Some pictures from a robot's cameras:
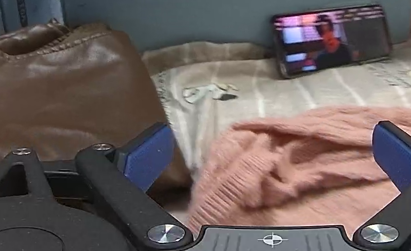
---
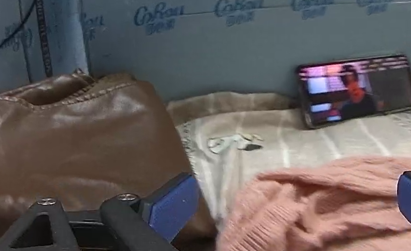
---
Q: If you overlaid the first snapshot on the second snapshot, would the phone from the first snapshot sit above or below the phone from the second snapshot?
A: above
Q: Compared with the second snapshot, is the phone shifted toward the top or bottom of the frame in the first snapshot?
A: top
